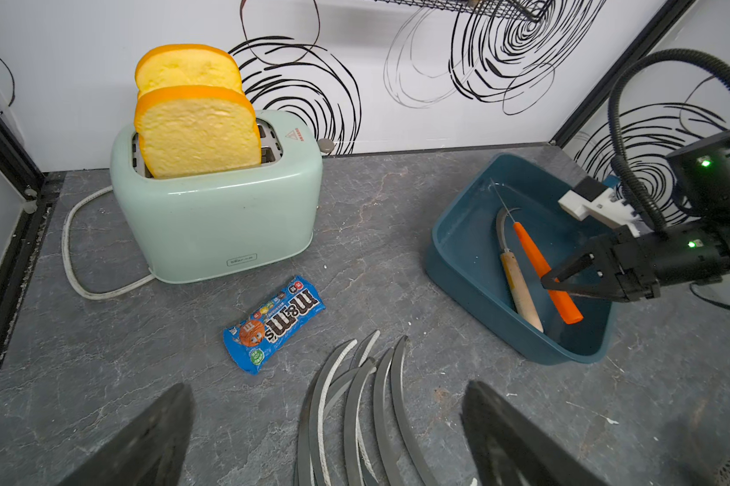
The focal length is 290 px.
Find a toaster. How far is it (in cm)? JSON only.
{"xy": [214, 225], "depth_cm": 31.9}
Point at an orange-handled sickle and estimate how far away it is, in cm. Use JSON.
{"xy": [566, 308], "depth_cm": 37.3}
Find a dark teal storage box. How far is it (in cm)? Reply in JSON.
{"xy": [473, 207], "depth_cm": 56.7}
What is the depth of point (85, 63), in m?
0.41
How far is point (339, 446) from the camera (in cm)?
31.6
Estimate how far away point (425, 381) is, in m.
0.37
